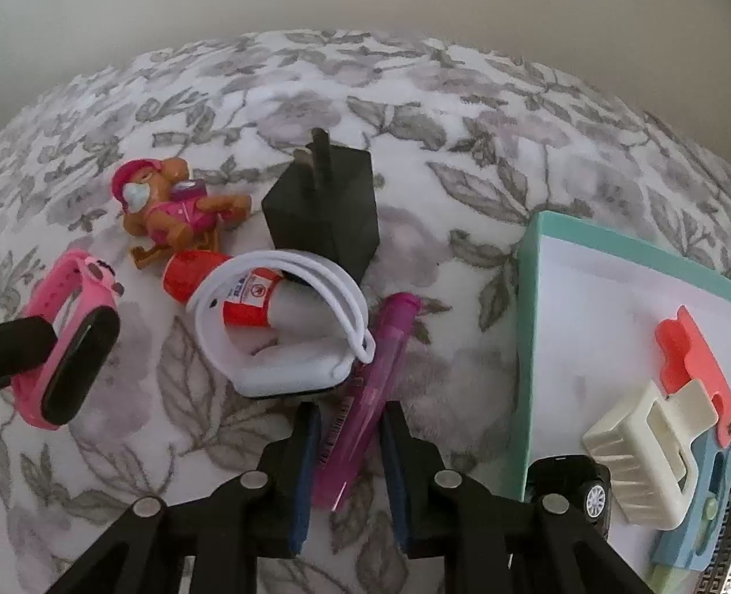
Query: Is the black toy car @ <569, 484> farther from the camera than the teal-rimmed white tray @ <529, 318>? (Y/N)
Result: N
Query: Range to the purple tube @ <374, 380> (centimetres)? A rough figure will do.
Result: 12 cm
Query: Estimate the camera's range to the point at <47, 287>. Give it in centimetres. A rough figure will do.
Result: 10 cm
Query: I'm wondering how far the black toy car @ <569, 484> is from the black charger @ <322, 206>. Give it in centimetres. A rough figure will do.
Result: 11 cm
